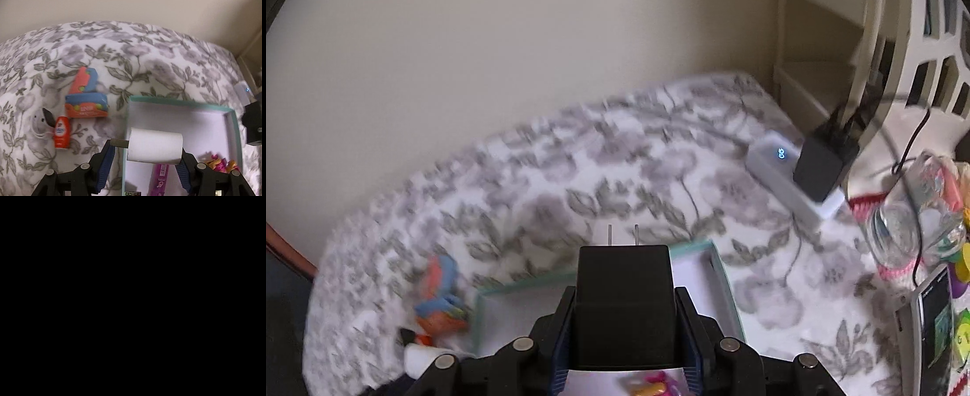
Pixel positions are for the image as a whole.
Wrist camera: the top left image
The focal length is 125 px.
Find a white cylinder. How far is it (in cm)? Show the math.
Position in the image: (155, 147)
Endpoints: (153, 163), (157, 130)
Span in pixels = √((157 - 153)² + (163 - 130)²) = 33 px
True span ≈ 2.6 cm
Distance from the camera = focal length × true span / span in pixels = 125 × 2.6 / 33 = 9.8 cm
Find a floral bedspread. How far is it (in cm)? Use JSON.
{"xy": [162, 57], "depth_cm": 28.3}
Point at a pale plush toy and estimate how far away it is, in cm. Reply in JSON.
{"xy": [39, 126], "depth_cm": 17.1}
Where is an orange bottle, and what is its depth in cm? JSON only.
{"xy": [62, 134], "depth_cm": 16.0}
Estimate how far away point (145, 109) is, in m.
0.217
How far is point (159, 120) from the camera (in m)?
0.213
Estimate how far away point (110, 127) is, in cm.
19.7
